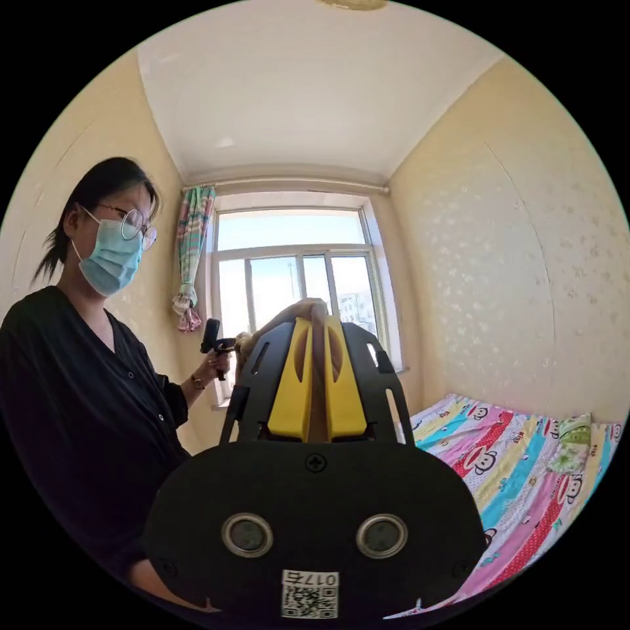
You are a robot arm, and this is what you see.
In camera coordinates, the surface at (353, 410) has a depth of 0.2ft.
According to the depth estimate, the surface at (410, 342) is 5.4ft from the camera.
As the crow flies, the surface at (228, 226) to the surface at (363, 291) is 5.1ft.
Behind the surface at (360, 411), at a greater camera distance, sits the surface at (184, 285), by 3.7ft.
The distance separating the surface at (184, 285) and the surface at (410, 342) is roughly 6.8ft.
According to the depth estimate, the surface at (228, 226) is 5.4ft from the camera.
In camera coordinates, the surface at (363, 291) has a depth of 5.9ft.
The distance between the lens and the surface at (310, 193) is 5.2ft.
